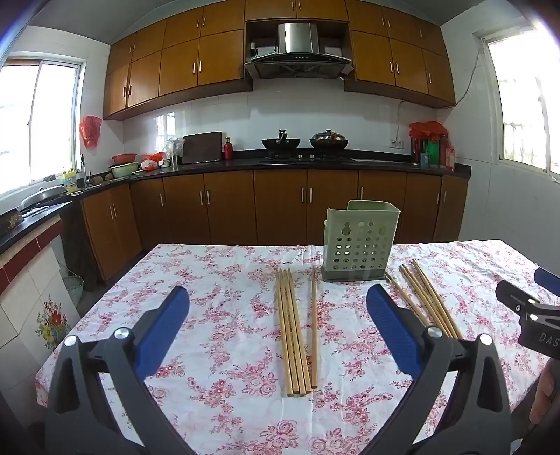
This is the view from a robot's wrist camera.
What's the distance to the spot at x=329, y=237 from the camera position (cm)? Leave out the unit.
35.2
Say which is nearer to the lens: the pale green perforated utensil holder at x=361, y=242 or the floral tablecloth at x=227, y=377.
floral tablecloth
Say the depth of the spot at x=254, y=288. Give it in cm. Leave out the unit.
36.8
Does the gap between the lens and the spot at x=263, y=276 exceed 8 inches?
Yes.
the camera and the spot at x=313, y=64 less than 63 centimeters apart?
No.
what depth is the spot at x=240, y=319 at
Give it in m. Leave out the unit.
0.295
